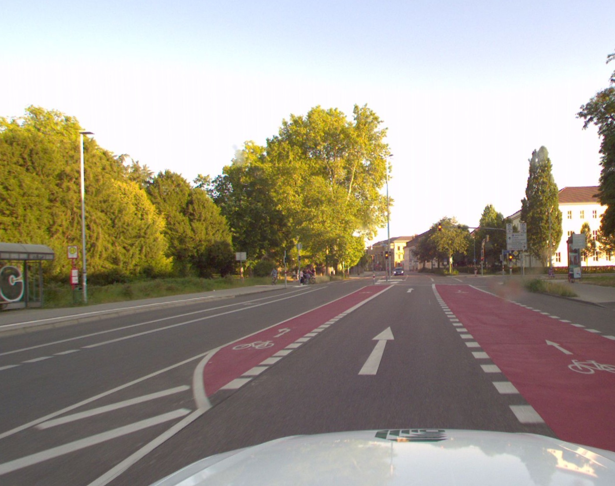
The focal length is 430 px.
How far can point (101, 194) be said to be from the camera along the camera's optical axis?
5545 cm

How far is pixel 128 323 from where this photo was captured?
1549cm

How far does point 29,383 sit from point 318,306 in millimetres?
10738

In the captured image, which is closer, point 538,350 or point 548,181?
point 538,350

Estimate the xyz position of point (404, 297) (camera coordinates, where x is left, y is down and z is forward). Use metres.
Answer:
(-4.92, 2.64, 20.66)

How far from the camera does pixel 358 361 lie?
674 cm

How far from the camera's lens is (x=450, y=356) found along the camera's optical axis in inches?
261

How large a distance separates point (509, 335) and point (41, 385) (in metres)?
8.07

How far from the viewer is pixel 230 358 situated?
25.5 ft

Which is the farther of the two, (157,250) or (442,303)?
(157,250)

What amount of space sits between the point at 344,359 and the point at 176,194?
206ft

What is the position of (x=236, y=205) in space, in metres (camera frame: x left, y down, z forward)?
(11.46, -6.42, 80.82)

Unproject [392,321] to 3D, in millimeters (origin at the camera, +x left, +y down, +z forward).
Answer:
(-2369, 2117, 11313)

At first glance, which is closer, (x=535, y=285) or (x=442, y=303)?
(x=442, y=303)

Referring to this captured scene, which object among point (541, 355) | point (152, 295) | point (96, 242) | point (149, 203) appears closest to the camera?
point (541, 355)

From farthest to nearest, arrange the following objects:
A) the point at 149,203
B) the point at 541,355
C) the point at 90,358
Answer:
the point at 149,203, the point at 90,358, the point at 541,355

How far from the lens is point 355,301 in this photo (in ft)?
61.4

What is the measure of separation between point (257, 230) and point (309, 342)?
70314 millimetres

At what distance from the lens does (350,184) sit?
228 ft

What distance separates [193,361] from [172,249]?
56018mm

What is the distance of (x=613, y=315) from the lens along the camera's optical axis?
11394 millimetres

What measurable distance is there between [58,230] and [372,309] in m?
42.6

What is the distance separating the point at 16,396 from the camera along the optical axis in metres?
6.41
